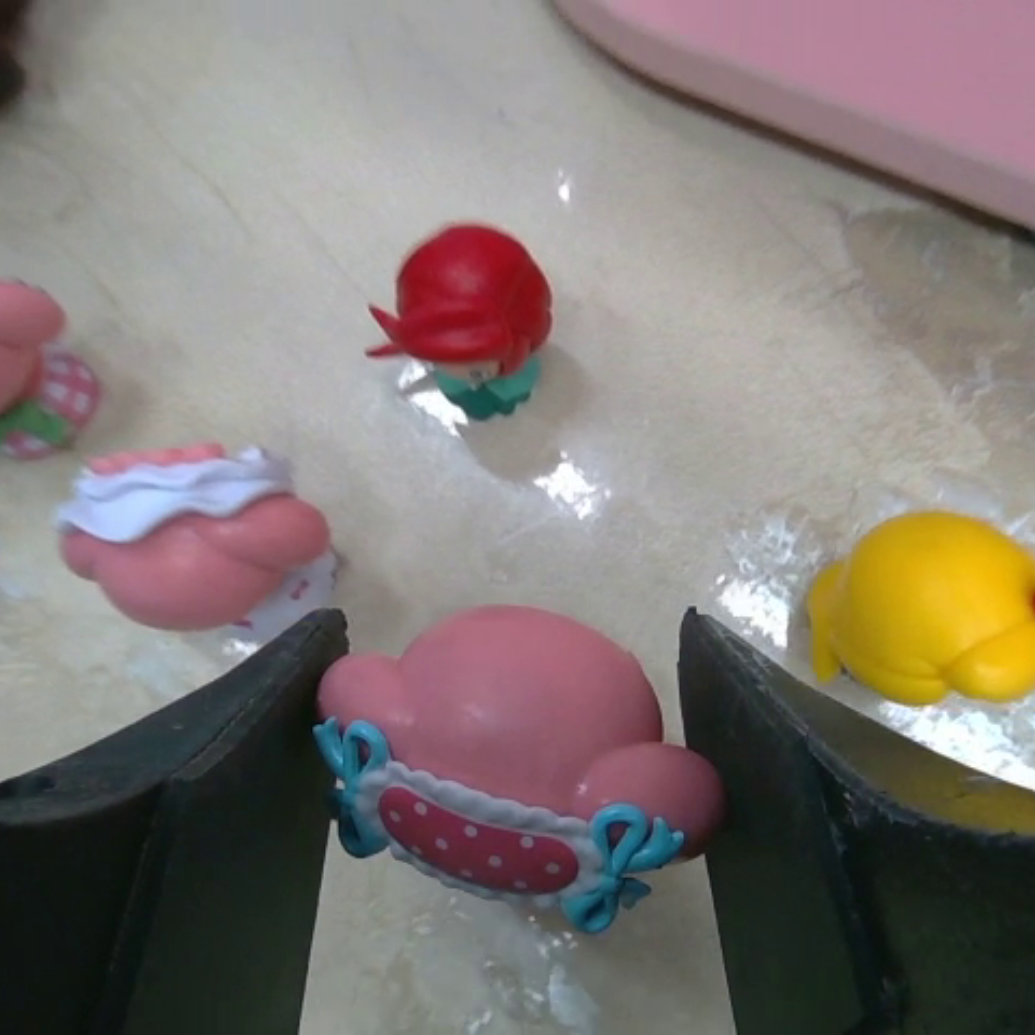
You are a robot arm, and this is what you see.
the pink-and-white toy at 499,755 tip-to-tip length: 54 mm
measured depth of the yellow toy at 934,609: 142 mm
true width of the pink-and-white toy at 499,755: 36 mm
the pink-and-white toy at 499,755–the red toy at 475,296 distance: 105 mm
